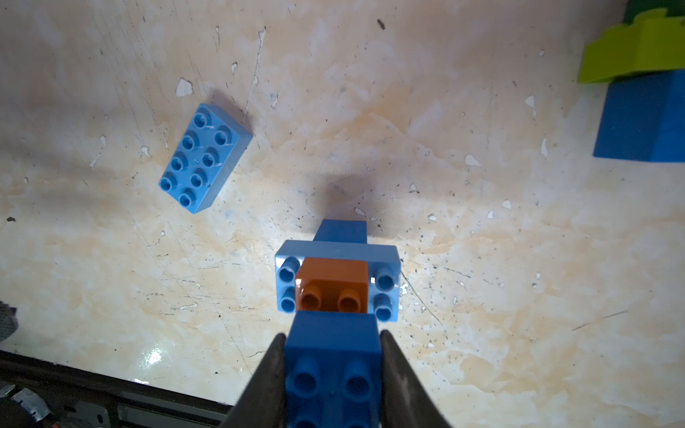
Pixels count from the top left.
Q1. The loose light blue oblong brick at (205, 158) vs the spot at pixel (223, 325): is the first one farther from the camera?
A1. No

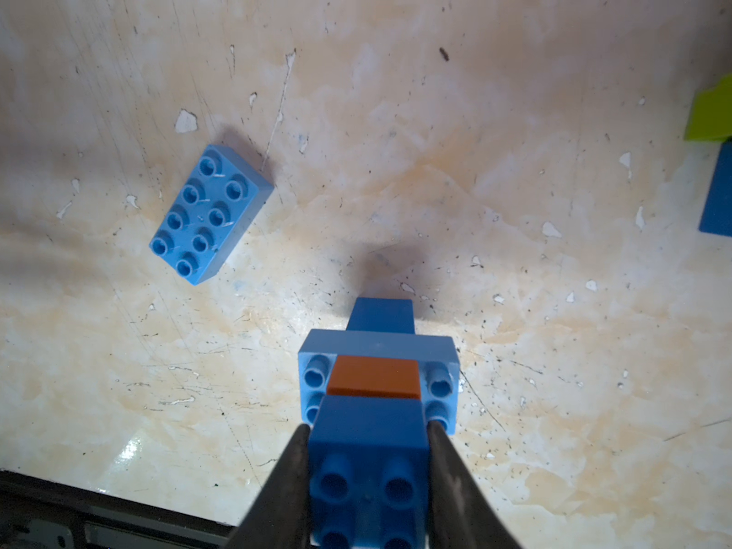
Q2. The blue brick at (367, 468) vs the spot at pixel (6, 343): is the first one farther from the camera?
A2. No

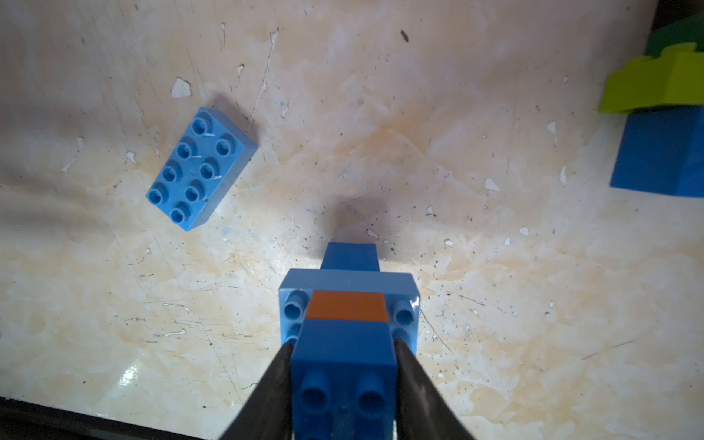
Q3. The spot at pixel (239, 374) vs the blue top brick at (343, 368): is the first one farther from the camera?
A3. Yes

